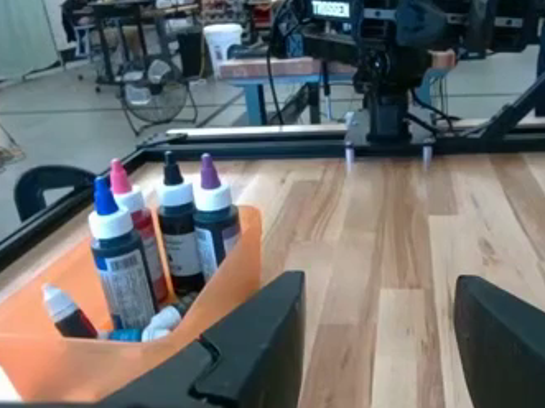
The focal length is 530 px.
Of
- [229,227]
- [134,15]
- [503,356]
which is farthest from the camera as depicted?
[134,15]

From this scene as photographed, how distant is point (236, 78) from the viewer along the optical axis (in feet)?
5.649

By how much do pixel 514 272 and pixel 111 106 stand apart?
14.858ft

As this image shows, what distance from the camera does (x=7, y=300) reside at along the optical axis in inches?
14.29

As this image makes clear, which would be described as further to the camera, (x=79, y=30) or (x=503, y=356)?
(x=79, y=30)

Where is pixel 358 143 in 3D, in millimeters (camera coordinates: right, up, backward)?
(120, 83, -736)

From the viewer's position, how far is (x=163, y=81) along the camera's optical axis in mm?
4499

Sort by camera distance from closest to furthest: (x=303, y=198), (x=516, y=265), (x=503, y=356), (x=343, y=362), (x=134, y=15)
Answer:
(x=503, y=356) < (x=343, y=362) < (x=516, y=265) < (x=303, y=198) < (x=134, y=15)

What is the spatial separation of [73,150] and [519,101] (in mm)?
3266

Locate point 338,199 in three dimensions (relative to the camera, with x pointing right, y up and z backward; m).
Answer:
(0.077, 0.005, -0.613)

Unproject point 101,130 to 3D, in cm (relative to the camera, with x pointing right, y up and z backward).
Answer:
(-117.9, 51.1, -391.5)

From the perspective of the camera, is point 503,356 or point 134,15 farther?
point 134,15

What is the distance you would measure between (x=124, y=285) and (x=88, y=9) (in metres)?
4.529

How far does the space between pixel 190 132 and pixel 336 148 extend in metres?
0.264

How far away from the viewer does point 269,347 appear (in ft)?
0.236

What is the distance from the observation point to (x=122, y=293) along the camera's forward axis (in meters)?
0.398

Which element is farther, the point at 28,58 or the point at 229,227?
the point at 28,58

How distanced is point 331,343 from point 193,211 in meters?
0.145

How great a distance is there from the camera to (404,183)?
0.640 m

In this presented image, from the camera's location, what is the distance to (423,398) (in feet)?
1.026

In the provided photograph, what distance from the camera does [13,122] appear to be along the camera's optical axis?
14.463 ft

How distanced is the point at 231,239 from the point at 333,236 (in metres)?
0.152

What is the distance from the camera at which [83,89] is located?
5328mm
